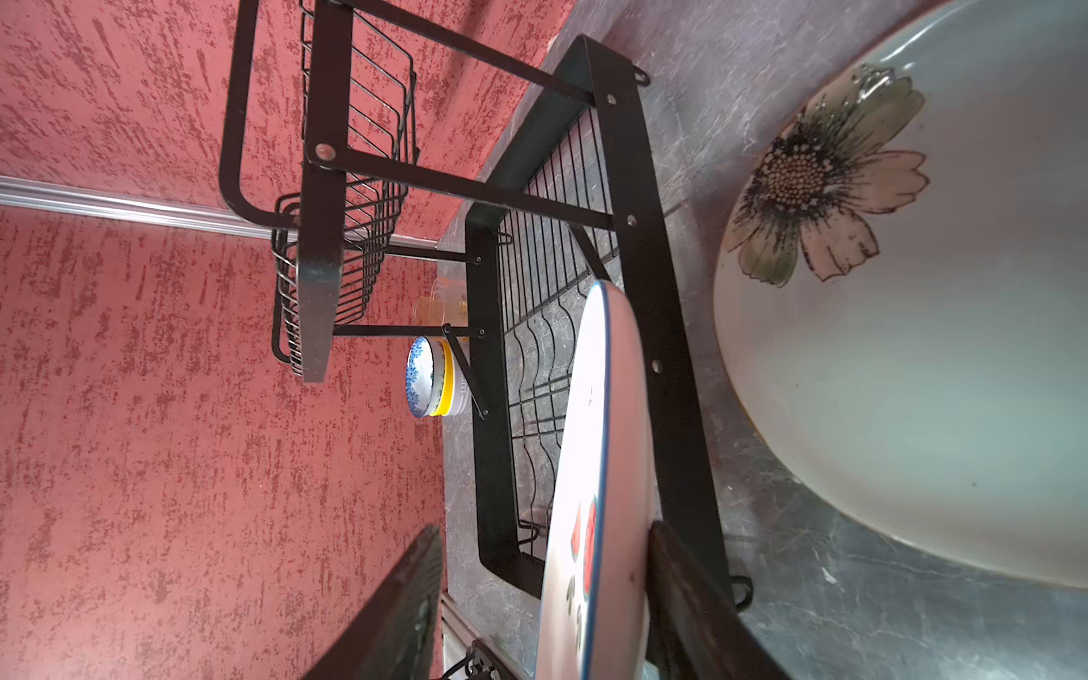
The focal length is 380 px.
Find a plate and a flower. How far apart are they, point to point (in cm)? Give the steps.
Plate: at (901, 284), depth ≈ 16.7 cm
Flower: at (825, 175), depth ≈ 19.2 cm
Offset across the image ≈ 5.6 cm
Depth offset = 19.2 − 16.7 = 2.5 cm
Distance = √(offset across the image² + depth offset²) = √(5.6² + 2.5²) = 6.1 cm
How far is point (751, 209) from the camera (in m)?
0.215
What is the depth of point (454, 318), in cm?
52.0
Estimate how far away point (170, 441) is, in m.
0.654
